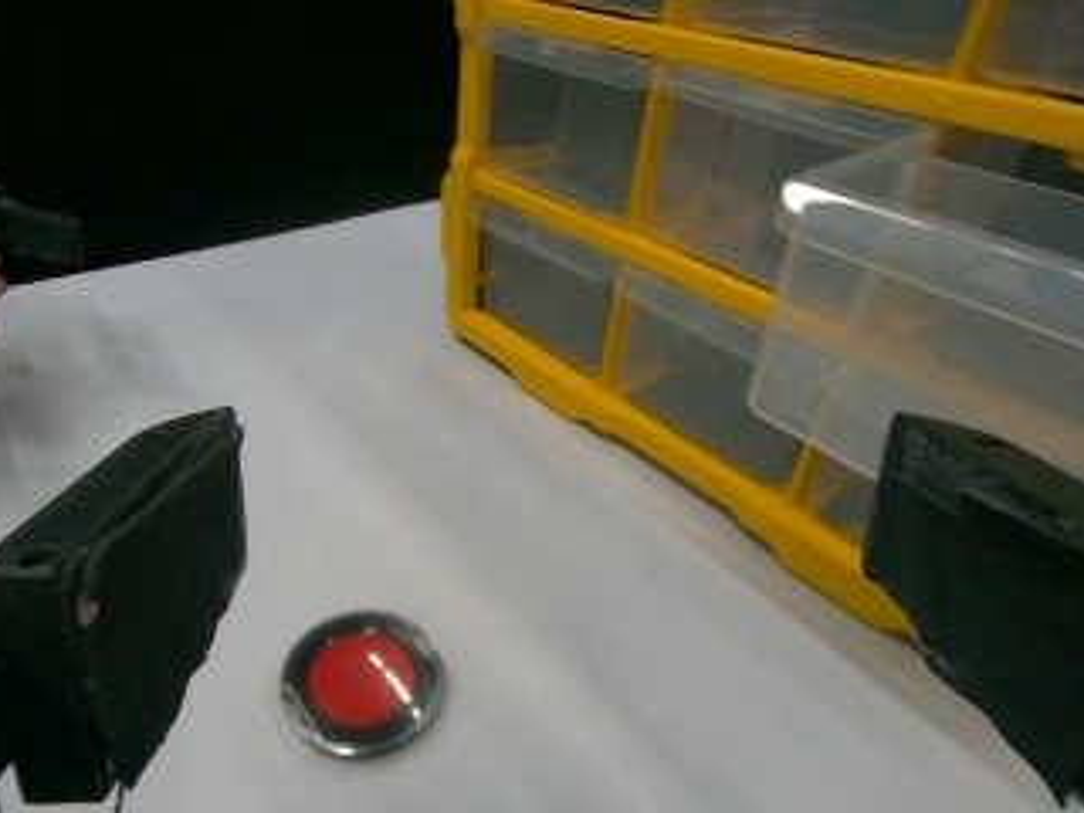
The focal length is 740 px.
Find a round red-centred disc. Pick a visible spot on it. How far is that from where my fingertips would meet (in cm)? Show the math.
Where the fingertips would meet: at (538, 448), depth ~ 11.2 cm
Round red-centred disc: at (364, 669), depth ~ 28.5 cm
Forward = object depth - fingertip depth = 28.5 - 11.2 = 17.3 cm
Right of the fingertips ~ -5.4 cm
Down from the fingertips ~ 9.6 cm
Straight-line distance = sqrt(forward**2 + right**2 + down**2) = sqrt(17.3**2 + (-5.4)**2 + 9.6**2) = 20.5 cm
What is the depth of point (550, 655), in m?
0.303
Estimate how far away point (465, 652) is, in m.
0.303
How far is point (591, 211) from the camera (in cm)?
38.9
